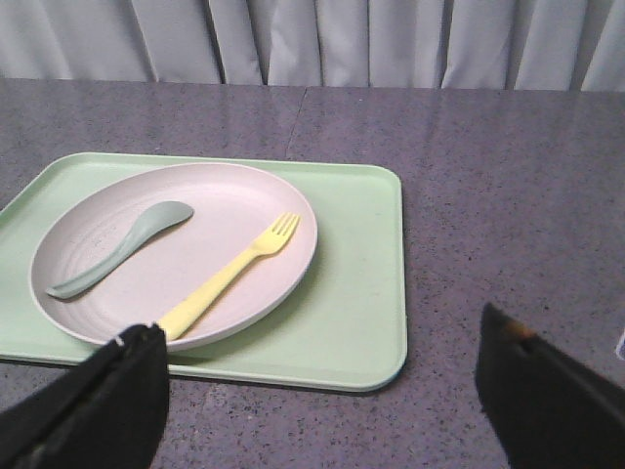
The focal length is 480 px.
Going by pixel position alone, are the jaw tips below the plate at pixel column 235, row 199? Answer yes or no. yes
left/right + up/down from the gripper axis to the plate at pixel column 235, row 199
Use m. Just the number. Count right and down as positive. -0.078, +0.073
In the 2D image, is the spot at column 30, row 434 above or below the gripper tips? below
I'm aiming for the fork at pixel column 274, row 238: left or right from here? left
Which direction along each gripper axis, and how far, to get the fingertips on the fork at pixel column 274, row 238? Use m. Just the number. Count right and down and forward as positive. -0.036, +0.090, +0.292
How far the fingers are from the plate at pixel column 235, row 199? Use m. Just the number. 0.367
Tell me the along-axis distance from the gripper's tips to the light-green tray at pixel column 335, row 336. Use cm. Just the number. 19.9
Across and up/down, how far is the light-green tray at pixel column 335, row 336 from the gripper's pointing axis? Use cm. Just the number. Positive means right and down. +1.4, +12.7
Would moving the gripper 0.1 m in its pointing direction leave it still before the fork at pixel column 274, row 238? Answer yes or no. yes
